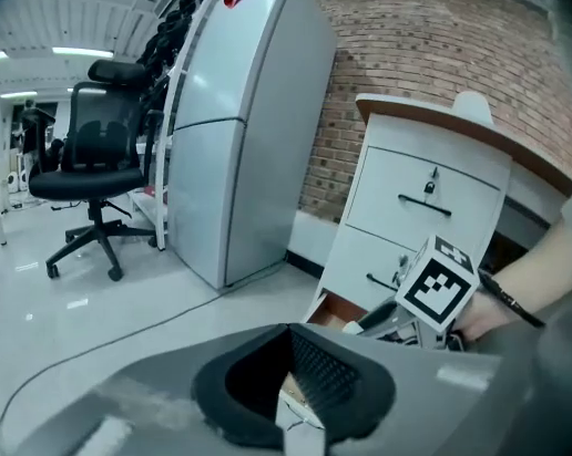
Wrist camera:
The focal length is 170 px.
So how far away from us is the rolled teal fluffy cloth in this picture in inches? No rolled teal fluffy cloth in view.
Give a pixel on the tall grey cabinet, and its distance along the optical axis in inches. (239, 130), 19in
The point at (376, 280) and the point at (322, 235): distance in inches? Roughly 25in.
